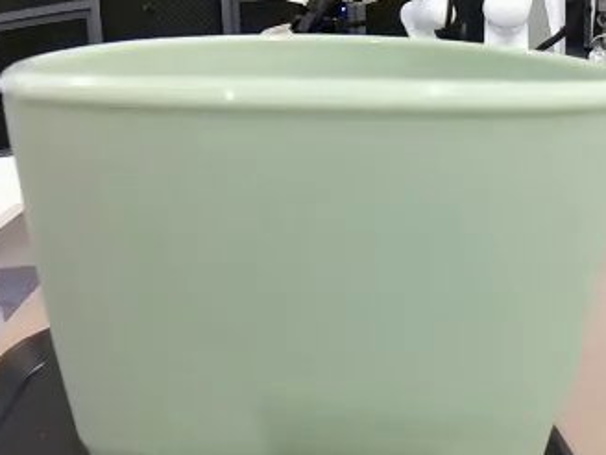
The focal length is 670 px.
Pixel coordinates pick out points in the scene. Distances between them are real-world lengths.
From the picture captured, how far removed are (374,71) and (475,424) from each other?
0.073 m

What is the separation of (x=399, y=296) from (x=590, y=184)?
0.079ft

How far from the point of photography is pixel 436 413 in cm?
6.8

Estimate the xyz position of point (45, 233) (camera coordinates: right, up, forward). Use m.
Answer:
(-0.028, 0.000, 0.070)

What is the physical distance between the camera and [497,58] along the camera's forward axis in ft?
0.354

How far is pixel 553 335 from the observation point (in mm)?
73

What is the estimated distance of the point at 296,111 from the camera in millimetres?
54

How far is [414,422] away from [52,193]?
0.147ft

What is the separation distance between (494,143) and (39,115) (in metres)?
0.043

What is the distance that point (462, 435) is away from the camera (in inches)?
2.79

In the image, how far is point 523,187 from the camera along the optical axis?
0.198 feet

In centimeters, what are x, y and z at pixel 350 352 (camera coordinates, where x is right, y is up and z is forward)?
(0.5, -1.2, 6.3)

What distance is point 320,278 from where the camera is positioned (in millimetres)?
60

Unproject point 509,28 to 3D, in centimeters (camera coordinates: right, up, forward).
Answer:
(49.2, 48.4, 151.8)

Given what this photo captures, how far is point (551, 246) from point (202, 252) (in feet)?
0.115

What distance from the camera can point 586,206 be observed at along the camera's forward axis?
0.067 meters

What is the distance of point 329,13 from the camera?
5.463ft

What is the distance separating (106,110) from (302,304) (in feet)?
0.082
